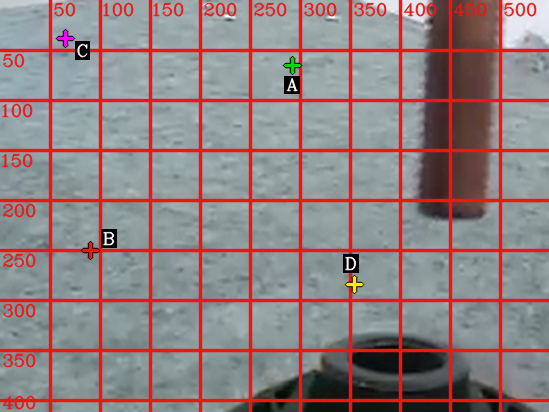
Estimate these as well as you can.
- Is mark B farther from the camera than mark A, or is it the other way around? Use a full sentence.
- Between mark B and mark A, the more distant from the lens is mark A.
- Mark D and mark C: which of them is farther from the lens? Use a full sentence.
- Of mark D and mark C, the more distant from the viewpoint is mark C.
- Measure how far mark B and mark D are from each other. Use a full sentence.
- A straight line from mark B to mark D would be 0.097 m long.
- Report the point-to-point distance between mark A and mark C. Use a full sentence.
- Mark C lies at a distance from mark A of about 0.141 m.
